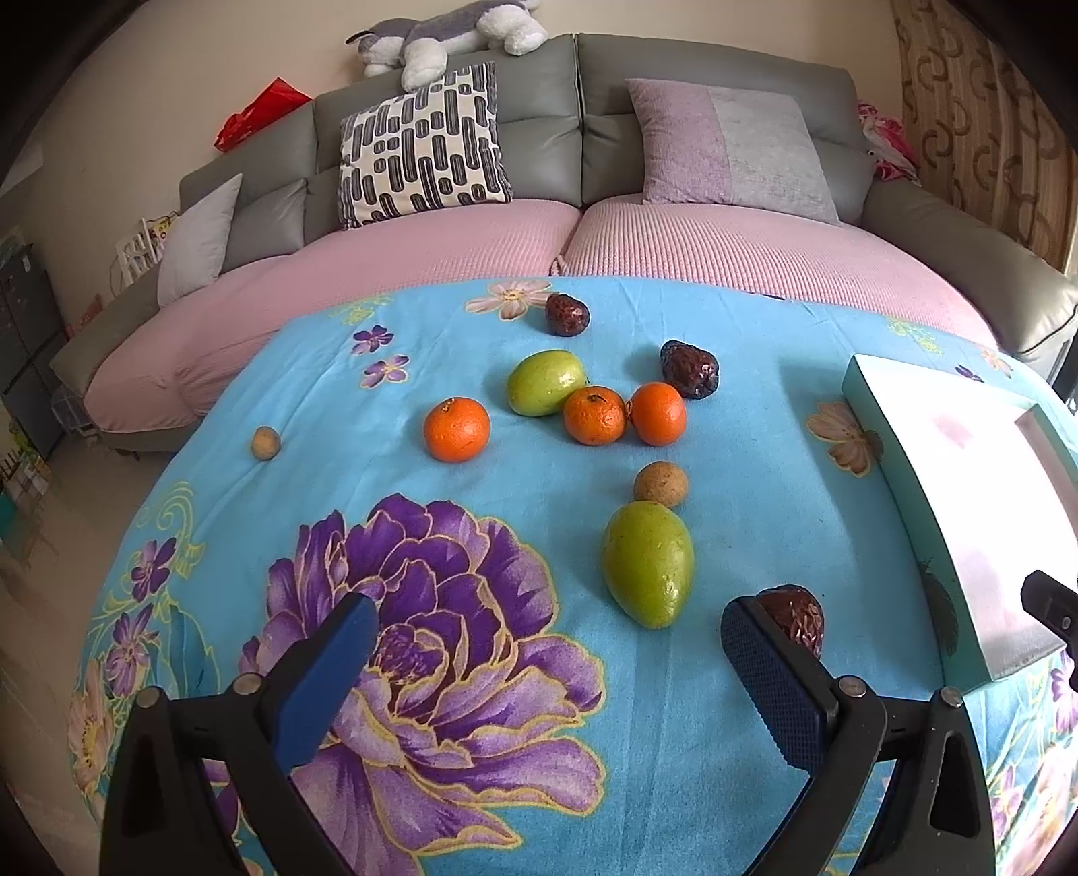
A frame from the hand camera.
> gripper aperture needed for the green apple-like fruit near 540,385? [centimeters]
about 5.0 centimeters
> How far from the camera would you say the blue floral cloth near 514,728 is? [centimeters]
about 13.7 centimeters
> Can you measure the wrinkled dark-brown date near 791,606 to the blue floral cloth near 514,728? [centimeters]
about 11.7 centimeters
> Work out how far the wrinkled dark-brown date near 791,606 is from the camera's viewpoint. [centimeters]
about 13.5 centimeters
